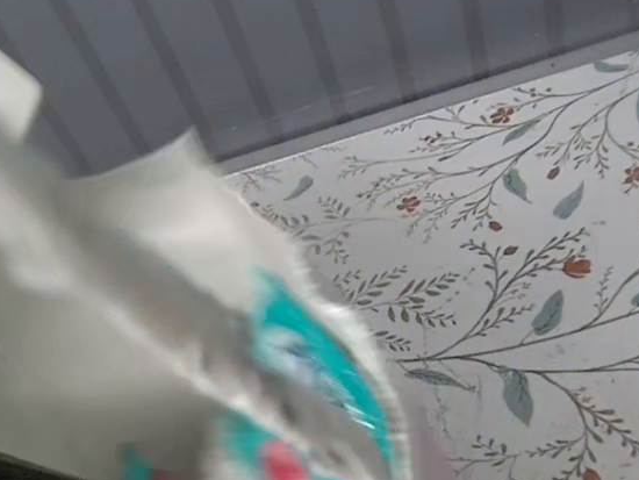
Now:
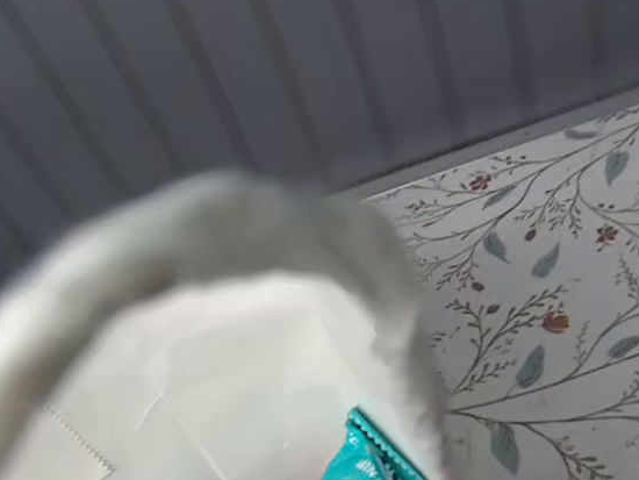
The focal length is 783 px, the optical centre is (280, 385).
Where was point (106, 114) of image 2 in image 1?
[105, 25]
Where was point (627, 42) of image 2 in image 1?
out of view
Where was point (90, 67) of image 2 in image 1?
out of view
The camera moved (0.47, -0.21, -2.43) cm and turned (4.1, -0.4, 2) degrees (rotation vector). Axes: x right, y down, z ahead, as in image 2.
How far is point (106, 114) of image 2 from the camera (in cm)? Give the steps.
In image 1: (105, 25)
Lens distortion: small, but non-square pixels can throw off triangulation
Depth ≈ 62.5 cm
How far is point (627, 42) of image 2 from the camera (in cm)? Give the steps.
In image 1: out of view, so can't triangulate
Depth ≈ 58.7 cm
